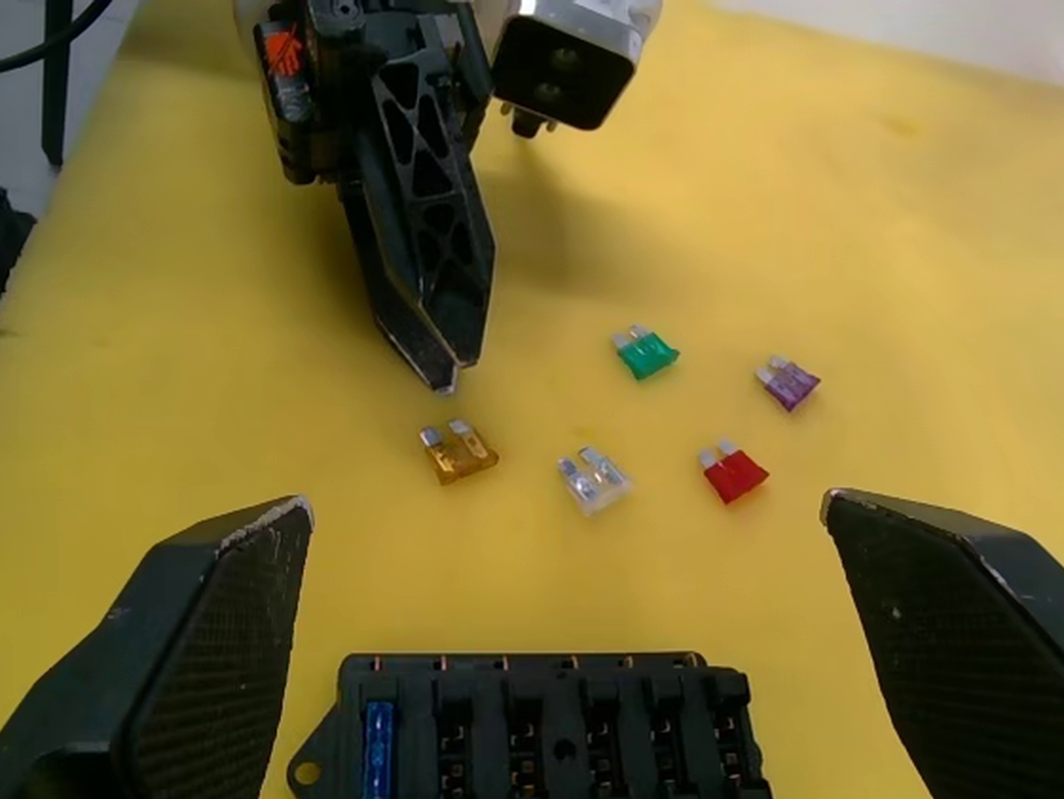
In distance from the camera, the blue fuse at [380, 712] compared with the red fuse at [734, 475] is closer.
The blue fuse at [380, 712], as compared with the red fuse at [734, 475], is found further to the left in the image.
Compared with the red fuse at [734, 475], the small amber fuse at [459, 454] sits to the left in the photo.
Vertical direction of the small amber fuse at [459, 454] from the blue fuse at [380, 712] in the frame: up
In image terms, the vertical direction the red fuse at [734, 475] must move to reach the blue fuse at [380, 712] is down.
